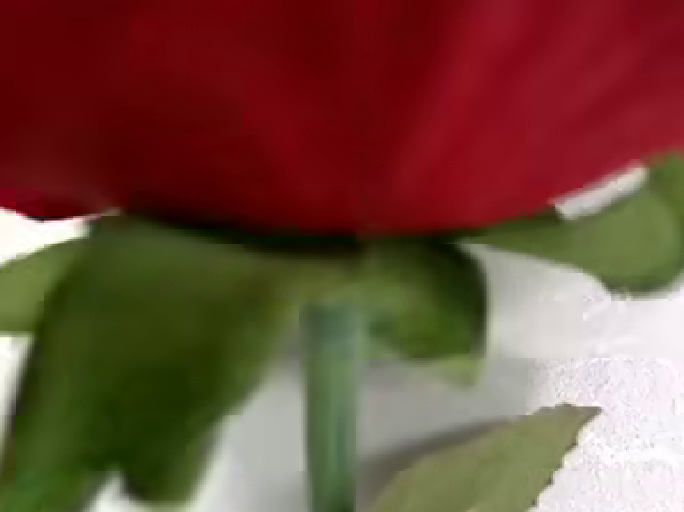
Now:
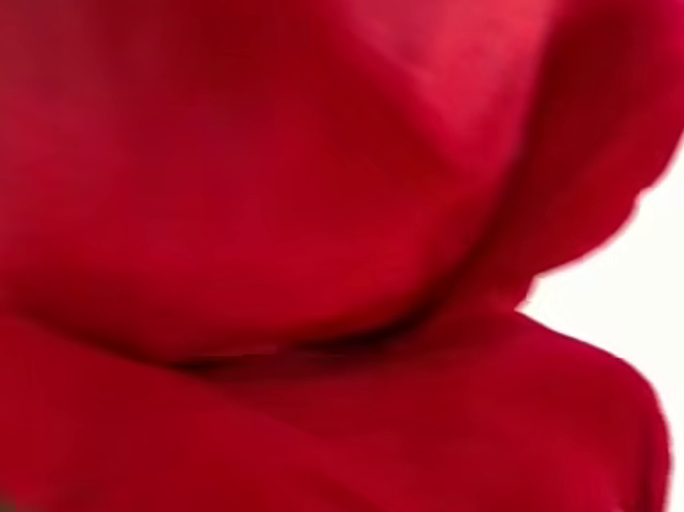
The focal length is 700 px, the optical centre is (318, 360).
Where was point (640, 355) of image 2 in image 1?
out of view
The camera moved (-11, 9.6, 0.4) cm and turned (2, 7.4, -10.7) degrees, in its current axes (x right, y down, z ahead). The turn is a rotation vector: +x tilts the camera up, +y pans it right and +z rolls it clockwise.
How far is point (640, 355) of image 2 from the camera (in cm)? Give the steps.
Match in image 1: out of view, so can't triangulate
Depth by eye ≈ 9.9 cm
